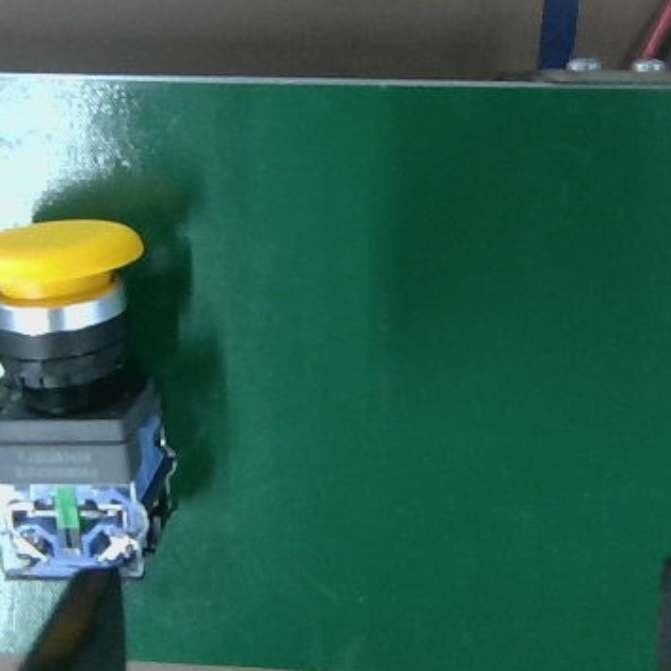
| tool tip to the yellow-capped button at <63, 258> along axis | 3.1 centimetres |
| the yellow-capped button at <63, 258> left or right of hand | left |
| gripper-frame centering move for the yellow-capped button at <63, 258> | left by 6.6 centimetres / up by 5.6 centimetres |
